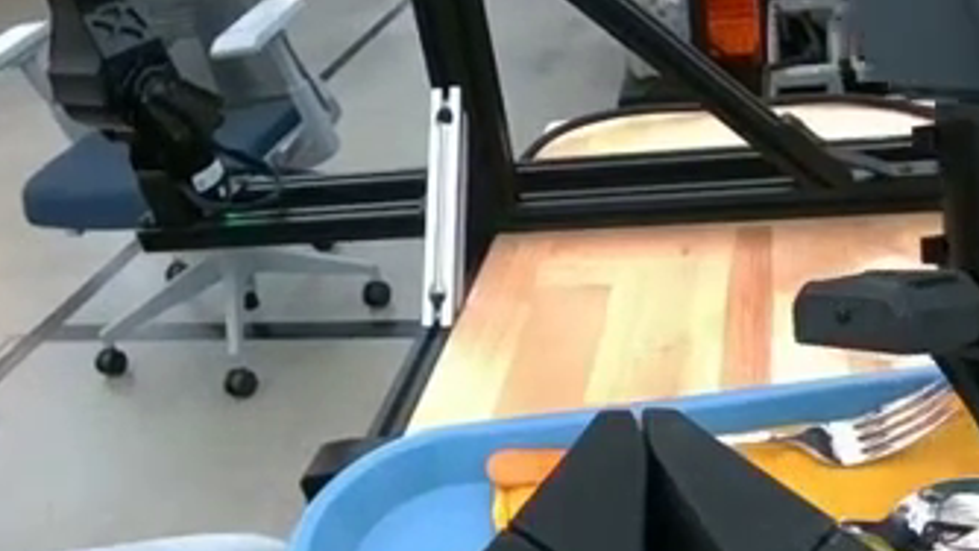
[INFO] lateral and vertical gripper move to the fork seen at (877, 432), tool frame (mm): right 134, down 148
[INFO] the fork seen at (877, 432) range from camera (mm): 407
